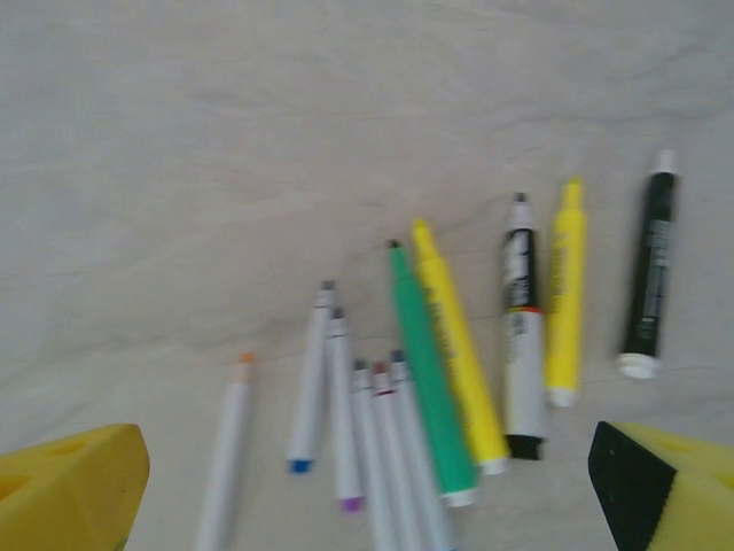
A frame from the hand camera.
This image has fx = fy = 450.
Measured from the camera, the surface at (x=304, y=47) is 11.4 in away.
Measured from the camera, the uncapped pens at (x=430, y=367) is 7.8 in away.
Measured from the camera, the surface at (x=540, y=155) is 10.2 in away.
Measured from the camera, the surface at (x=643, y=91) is 11.0 in away.
